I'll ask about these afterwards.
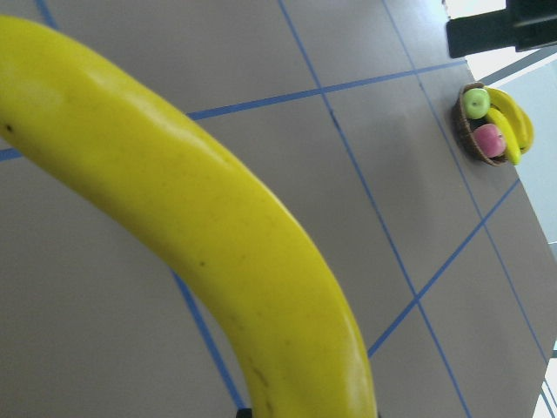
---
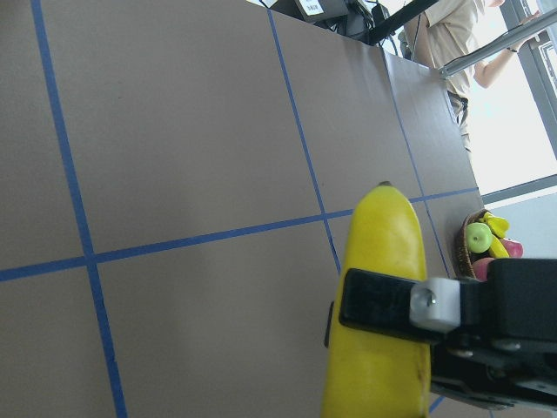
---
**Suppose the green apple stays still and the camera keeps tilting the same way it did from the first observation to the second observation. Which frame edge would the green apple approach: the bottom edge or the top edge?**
The bottom edge

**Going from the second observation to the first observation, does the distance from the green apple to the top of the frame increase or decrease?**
Decrease

